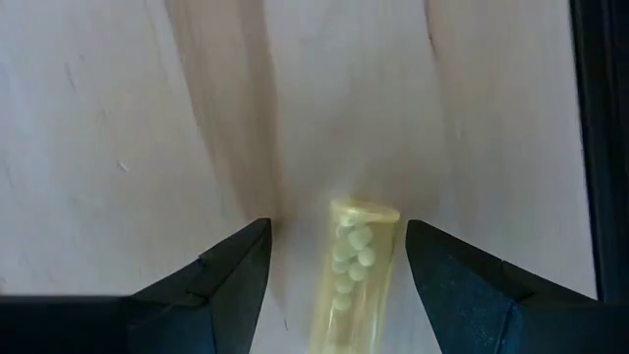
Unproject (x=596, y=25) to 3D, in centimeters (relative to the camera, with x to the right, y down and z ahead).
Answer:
(10.1, -5.6, 11.4)

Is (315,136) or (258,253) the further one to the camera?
(315,136)

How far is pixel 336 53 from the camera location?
110 millimetres

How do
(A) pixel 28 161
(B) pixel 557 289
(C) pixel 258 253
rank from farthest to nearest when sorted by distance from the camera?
(A) pixel 28 161 → (C) pixel 258 253 → (B) pixel 557 289

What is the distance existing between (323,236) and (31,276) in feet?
0.347

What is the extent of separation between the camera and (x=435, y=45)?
11.3 centimetres

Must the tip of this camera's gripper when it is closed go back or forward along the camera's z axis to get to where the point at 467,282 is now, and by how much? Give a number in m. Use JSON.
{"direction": "back", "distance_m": 0.036}

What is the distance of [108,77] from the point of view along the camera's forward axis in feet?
0.345

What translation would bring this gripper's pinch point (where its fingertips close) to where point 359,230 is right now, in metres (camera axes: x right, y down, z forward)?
(0.005, -0.001, 0.005)

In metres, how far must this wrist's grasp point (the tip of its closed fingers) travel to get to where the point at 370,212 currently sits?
0.012

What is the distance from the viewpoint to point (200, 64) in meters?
0.107

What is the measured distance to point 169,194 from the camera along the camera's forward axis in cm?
11.3

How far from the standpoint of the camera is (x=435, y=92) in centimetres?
11.5

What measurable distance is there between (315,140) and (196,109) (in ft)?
0.140

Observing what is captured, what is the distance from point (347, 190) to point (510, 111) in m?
0.068

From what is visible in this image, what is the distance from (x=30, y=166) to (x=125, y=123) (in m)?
0.035

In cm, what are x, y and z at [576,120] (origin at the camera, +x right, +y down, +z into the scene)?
(10.1, -2.3, 12.2)

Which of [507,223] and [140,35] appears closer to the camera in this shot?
[140,35]

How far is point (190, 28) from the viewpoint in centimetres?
10.5

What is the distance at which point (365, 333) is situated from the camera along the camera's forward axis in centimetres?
12.2

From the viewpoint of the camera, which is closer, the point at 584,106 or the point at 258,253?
the point at 258,253

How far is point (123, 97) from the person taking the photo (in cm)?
10.6

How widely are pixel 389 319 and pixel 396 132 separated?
0.074 metres

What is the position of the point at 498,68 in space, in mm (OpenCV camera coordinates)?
(67, -41, 116)

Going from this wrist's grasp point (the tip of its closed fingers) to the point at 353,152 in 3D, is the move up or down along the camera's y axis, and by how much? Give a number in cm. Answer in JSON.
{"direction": "up", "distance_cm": 2.9}

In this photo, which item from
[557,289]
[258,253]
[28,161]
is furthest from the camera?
[28,161]

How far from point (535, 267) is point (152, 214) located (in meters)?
0.152
